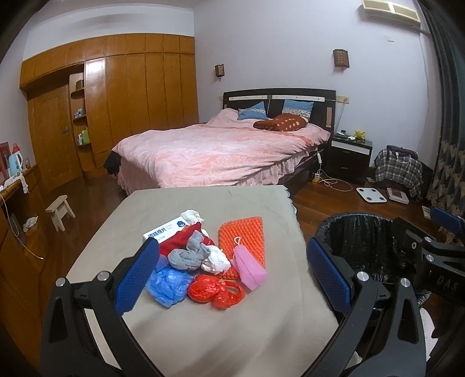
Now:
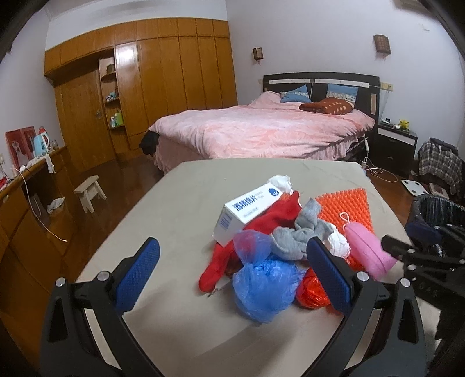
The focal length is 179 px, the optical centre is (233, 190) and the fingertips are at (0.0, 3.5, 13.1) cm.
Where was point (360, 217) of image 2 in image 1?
[253, 240]
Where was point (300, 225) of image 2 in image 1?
[189, 248]
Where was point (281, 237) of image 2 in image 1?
[172, 255]
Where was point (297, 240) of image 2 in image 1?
[182, 257]
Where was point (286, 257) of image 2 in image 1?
[176, 267]
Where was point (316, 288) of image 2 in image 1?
[196, 288]
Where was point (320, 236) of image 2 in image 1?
[200, 255]
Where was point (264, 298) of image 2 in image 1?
[162, 290]
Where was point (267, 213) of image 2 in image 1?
[169, 239]
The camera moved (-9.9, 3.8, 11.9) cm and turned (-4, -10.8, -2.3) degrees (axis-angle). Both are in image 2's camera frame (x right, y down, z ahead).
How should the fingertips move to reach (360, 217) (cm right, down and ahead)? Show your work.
In image 1: (253, 240)
Lens distortion: too large to triangulate
Estimated depth ≈ 23.3 cm
Right of the camera ≈ 20.4 cm
Down from the camera ≈ 4.3 cm
From the fingertips = (right, down, depth) - fingertips = (20.4, 4.3, 23.3) - (0.0, 3.5, 13.1) = (20.4, 0.8, 10.2) cm
Between the fingers? no
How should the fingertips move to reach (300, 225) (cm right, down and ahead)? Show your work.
In image 1: (189, 248)
Lens distortion: too large to triangulate
Estimated depth ≈ 18.9 cm
Right of the camera ≈ 7.4 cm
Down from the camera ≈ 3.9 cm
From the fingertips = (right, down, depth) - fingertips = (7.4, 3.9, 18.9) - (0.0, 3.5, 13.1) = (7.4, 0.4, 5.8) cm
Between the fingers? no
